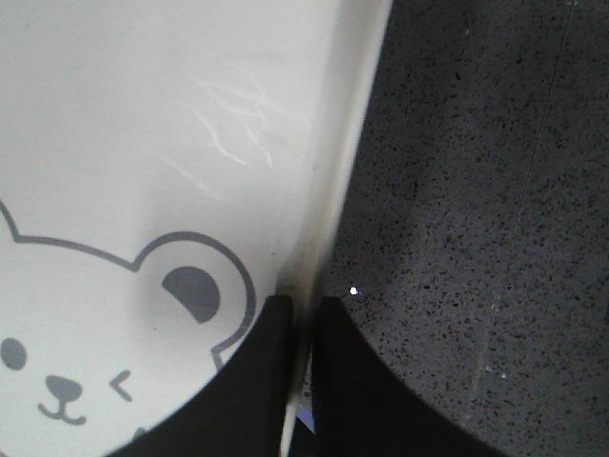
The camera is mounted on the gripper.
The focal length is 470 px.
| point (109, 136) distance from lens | 13.3 centimetres |
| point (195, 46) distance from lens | 12.2 centimetres |
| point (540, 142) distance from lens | 25.1 centimetres |
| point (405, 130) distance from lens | 26.0 centimetres |
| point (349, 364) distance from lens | 8.4 centimetres |
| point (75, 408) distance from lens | 14.3 centimetres |
